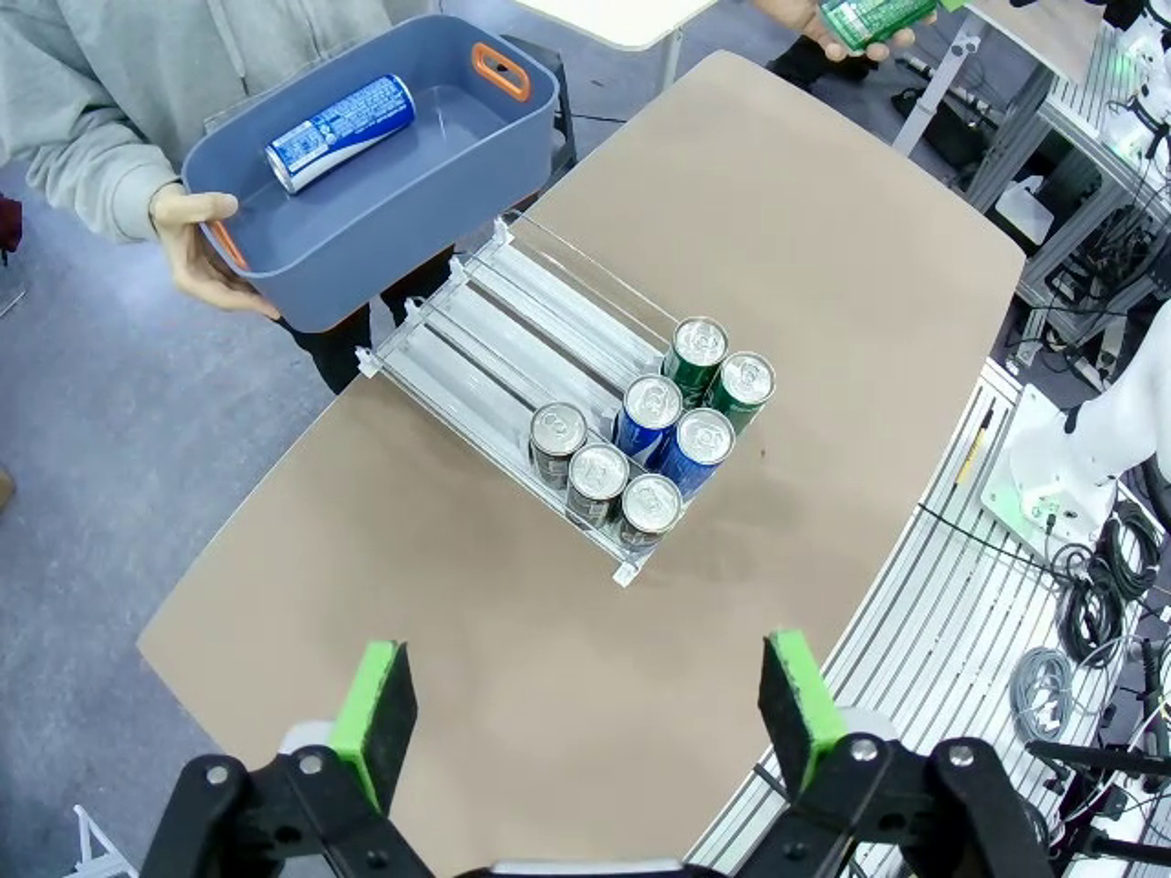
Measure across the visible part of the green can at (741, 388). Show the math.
True size ≈ 4.8 cm
Edge pixels: (720, 371), (762, 404)
Apparent size = √((762 − 720)² + (404 − 371)²) = 53 px
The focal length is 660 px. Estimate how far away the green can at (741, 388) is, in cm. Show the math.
Distance = focal length × true size / apparent size = 660 × 4.8 / 53 = 59.8 cm
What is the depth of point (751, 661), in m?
0.639
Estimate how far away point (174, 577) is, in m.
1.441
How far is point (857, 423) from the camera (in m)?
0.728
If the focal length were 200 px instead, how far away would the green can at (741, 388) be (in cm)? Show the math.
Distance = focal length × true size / apparent size = 200 × 4.8 / 53 = 18.1 cm
